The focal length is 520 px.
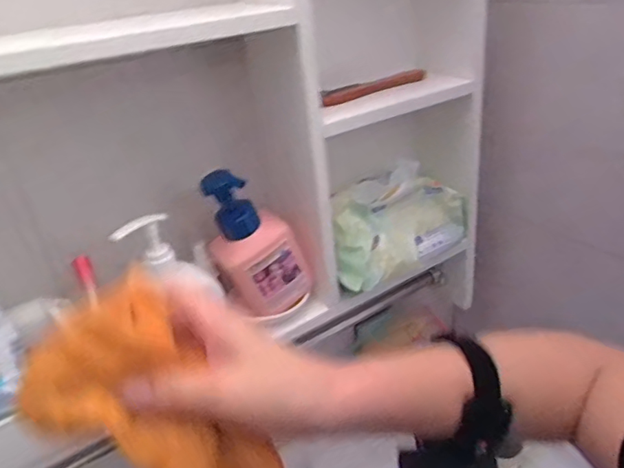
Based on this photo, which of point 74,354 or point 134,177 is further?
point 134,177

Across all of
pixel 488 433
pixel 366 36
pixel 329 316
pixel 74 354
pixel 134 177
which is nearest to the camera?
pixel 74 354

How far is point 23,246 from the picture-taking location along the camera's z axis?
529 mm

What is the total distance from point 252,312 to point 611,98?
0.47 metres

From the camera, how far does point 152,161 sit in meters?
0.56

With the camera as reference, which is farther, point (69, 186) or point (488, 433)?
point (69, 186)

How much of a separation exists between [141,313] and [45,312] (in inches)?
10.73

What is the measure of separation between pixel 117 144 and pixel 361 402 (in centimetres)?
37.6

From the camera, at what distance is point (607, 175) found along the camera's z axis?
0.61m

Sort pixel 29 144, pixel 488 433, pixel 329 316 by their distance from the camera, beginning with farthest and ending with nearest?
pixel 329 316 > pixel 29 144 > pixel 488 433

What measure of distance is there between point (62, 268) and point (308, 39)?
13.17 inches

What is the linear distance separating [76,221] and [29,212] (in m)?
0.04

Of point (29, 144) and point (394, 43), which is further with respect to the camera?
point (394, 43)

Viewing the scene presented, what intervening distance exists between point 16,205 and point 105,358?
30.1 cm

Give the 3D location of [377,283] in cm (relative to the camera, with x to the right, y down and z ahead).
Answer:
(7.8, 5.9, 61.8)

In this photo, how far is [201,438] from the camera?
298 mm

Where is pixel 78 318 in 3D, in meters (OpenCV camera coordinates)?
(-0.126, 0.046, 0.290)

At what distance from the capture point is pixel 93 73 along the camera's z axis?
511mm

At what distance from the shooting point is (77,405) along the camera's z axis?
0.28 meters

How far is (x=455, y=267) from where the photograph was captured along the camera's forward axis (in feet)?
2.54

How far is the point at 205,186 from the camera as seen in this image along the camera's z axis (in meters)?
0.53

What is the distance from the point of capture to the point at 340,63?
0.73m

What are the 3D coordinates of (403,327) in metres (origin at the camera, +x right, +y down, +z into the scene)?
(0.146, 0.148, 0.824)
